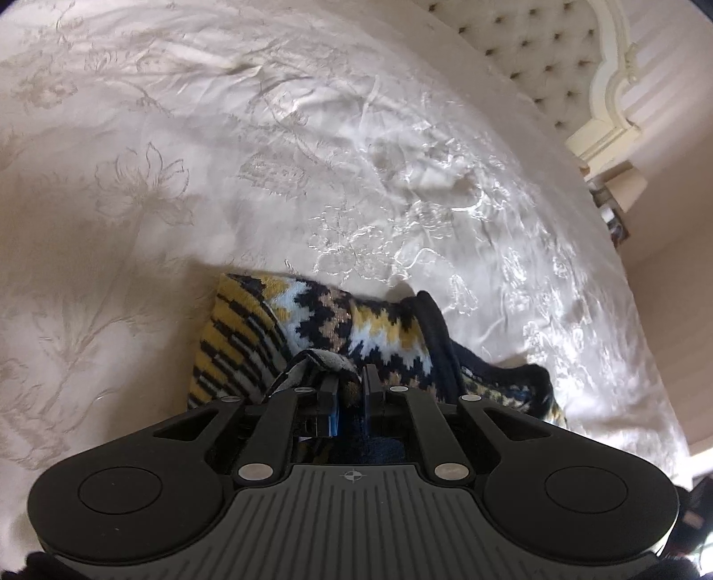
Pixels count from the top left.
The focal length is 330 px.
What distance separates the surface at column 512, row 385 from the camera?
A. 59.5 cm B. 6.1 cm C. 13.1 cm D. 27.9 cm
D. 27.9 cm

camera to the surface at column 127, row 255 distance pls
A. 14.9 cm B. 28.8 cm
A. 14.9 cm

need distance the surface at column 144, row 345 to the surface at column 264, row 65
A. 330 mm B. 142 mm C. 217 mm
A. 330 mm

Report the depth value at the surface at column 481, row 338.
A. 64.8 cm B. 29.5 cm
B. 29.5 cm

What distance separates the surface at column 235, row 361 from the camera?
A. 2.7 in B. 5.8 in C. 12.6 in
B. 5.8 in

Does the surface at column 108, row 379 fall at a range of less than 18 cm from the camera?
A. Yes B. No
A. Yes

